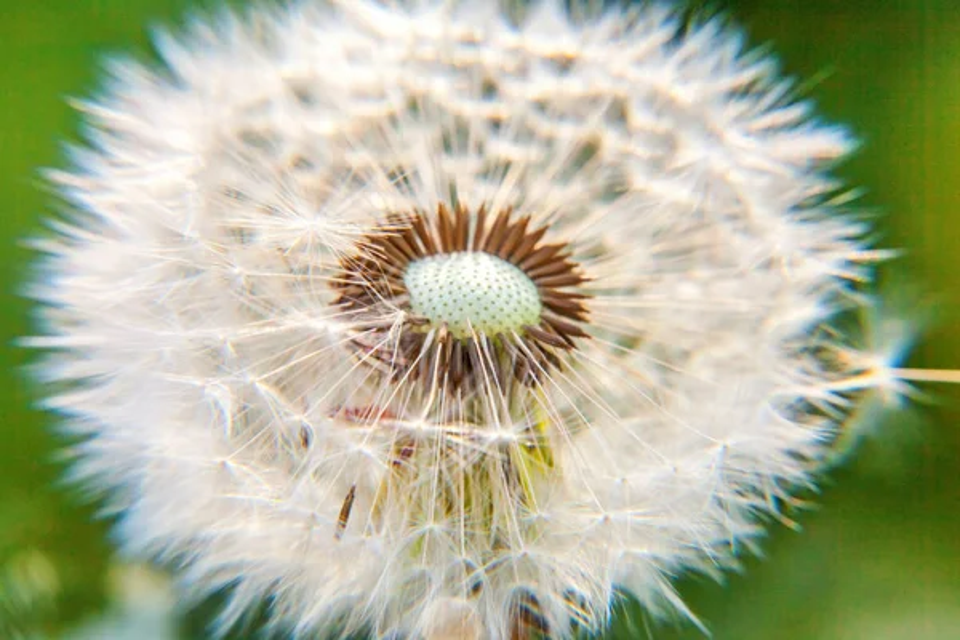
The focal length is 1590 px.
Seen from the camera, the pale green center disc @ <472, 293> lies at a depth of 0.09 m.
